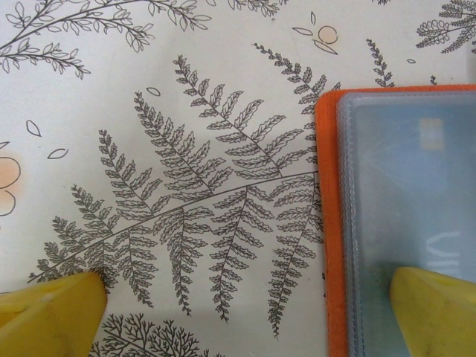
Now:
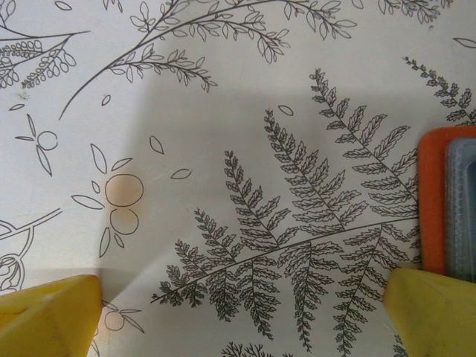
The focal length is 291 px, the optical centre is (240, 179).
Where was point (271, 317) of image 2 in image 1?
[150, 284]
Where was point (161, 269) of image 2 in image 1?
[39, 247]
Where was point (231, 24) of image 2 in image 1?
[101, 20]
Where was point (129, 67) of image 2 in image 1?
[5, 59]
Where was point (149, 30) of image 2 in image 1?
[24, 26]
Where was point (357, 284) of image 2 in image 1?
[229, 244]
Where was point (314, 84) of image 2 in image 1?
[178, 68]
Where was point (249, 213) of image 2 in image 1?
[124, 185]
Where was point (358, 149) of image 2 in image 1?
[220, 122]
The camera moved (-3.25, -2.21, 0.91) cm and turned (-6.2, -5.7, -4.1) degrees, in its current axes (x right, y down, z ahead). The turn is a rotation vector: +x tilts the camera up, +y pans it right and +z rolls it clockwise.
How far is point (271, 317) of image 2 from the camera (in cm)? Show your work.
In image 1: (150, 284)
Lens distortion: small
Corrected for the turn = (150, 284) rotated by (6.2, 5.7, 4.1) degrees = (177, 242)
Shift in x = 177 - 271 = -94 px
Pixels from centre = 177 - 240 = -63 px
Depth = (focal length * move right - pixels from centre * move ahead) / shift = (291 * (-3.25) - (-63) * 0.91) / (-94) = (-945.75 - (-57.33)) / (-94) = -888.42 / (-94) = 9.5 cm
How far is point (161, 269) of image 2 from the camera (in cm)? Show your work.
In image 1: (39, 247)
Lens distortion: small
Corrected for the turn = (39, 247) rotated by (6.2, 5.7, 4.1) degrees = (79, 199)
Shift in x = 79 - 161 = -82 px
Pixels from centre = 79 - 240 = -161 px
Depth = (focal length * move right - pixels from centre * move ahead) / shift = (291 * (-3.25) - (-161) * 0.91) / (-82) = (-945.75 - (-146.51)) / (-82) = -799.24 / (-82) = 9.7 cm
